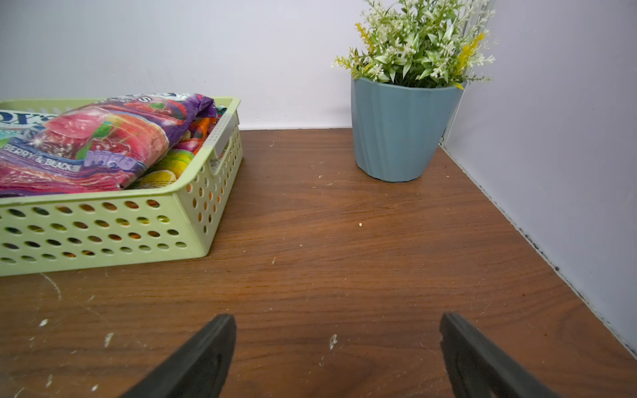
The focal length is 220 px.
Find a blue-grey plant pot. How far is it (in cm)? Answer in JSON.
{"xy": [396, 131], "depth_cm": 26.2}
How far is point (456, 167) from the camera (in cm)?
36.2
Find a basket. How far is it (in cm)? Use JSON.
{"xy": [103, 233], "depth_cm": 18.1}
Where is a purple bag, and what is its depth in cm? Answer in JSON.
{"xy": [86, 145], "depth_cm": 17.8}
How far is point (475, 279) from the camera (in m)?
0.21
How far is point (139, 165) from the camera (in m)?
0.18
